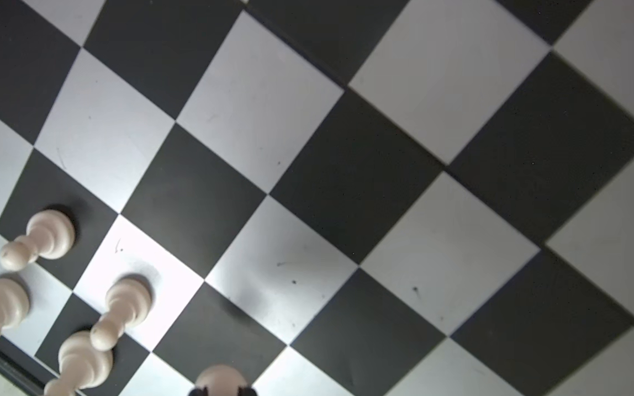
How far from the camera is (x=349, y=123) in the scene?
112mm

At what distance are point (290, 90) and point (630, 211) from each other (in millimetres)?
97

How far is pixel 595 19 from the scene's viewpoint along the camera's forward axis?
0.112m

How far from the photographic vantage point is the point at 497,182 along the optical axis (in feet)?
0.395

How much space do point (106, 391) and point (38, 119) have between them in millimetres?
98

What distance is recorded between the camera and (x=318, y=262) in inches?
4.79

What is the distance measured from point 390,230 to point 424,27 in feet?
0.175

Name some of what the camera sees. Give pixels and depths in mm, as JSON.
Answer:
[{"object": "board", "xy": [443, 70], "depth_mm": 111}]

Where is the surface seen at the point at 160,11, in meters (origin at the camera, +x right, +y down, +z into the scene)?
(-0.045, -0.050, 0.099)

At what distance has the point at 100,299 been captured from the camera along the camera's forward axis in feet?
0.388

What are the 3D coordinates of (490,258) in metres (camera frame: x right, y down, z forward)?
(0.049, 0.017, 0.126)

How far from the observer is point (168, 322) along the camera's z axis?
122mm

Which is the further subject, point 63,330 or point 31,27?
point 63,330

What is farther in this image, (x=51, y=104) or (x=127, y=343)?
(x=127, y=343)

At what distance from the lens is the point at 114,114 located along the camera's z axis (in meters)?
0.104

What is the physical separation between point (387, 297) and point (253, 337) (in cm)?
4.5

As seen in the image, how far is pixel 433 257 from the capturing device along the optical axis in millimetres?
124
